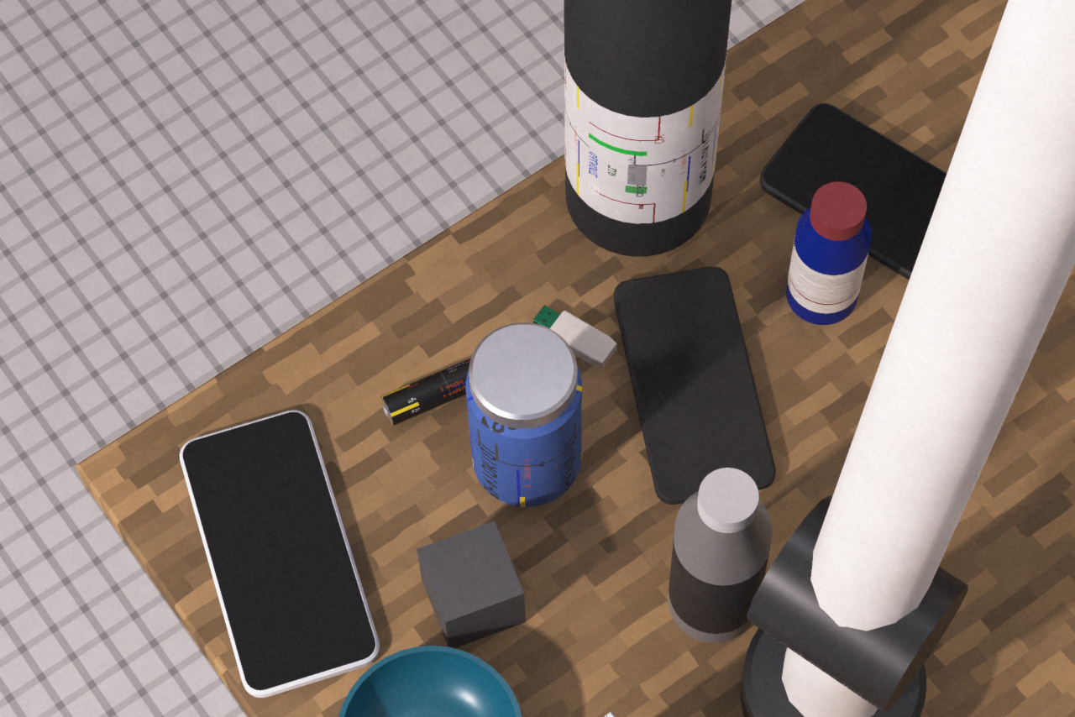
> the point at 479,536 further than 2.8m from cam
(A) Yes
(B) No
B
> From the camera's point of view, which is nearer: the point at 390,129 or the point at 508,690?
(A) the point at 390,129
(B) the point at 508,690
B
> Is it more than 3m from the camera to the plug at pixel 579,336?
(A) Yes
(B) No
B
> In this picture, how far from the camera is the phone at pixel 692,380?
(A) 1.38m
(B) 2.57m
A
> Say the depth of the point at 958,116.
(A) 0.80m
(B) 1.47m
B
